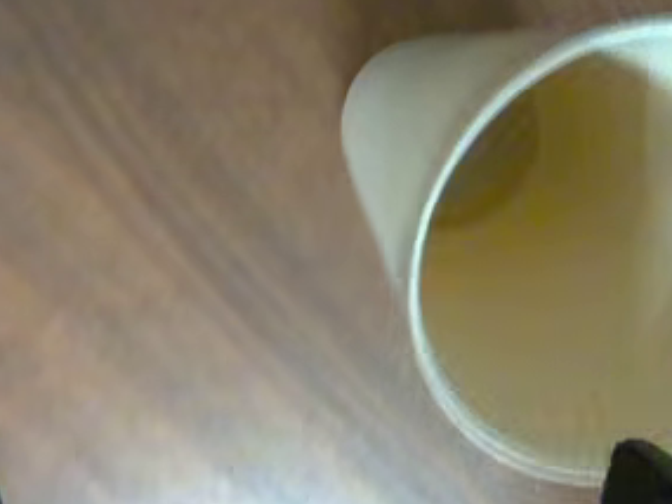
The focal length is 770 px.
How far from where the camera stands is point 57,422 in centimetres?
32.4

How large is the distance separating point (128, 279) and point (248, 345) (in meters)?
0.057

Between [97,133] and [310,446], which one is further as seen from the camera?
[310,446]

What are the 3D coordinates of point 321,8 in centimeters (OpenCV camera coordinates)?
(-0.5, -9.1, 28.2)

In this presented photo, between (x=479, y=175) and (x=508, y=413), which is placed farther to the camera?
(x=479, y=175)

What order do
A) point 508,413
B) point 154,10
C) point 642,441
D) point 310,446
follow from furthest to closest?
1. point 310,446
2. point 154,10
3. point 508,413
4. point 642,441

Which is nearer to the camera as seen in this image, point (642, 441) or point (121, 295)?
point (642, 441)

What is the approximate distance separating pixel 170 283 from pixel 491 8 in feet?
0.545

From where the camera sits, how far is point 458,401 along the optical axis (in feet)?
0.504

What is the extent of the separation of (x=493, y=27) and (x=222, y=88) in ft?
0.350

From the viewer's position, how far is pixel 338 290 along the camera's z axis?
1.049 ft

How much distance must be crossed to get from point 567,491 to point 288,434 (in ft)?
0.444

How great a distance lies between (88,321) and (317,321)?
0.308 ft

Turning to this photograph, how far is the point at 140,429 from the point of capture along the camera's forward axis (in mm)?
330

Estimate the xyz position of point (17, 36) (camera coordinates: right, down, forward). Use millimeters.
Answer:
(-117, -79, 273)

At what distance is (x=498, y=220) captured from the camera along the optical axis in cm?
30.4

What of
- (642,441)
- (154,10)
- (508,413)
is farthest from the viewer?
(154,10)

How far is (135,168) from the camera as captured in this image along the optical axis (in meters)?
0.293

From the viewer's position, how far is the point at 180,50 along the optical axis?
281 millimetres

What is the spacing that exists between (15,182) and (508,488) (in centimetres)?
25.5

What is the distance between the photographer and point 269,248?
1.018 feet

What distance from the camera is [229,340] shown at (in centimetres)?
32.1

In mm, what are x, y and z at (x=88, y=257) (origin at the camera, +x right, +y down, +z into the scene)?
(-99, 2, 303)
